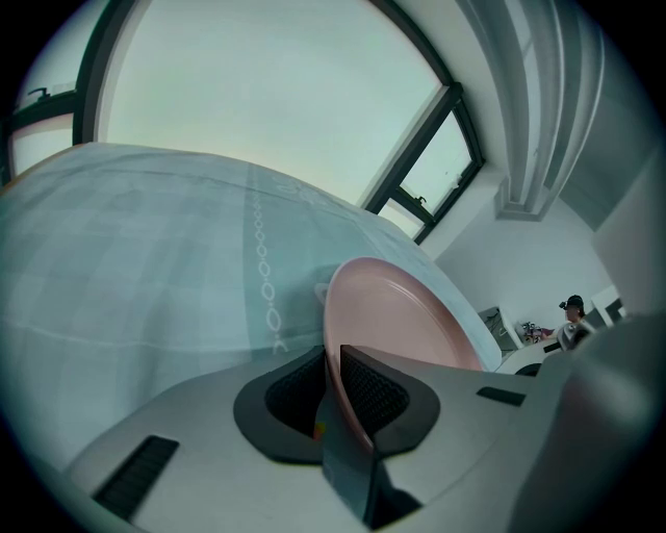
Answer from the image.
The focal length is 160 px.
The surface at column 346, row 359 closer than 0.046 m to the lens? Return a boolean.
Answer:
false
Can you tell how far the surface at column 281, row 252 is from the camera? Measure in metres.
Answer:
about 0.178 m
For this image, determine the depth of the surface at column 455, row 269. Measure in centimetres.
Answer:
about 129.6 cm
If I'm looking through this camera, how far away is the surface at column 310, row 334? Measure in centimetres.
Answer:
about 12.3 cm
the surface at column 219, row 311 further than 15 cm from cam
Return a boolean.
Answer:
false
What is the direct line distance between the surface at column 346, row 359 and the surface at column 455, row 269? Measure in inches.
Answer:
about 66.0 in
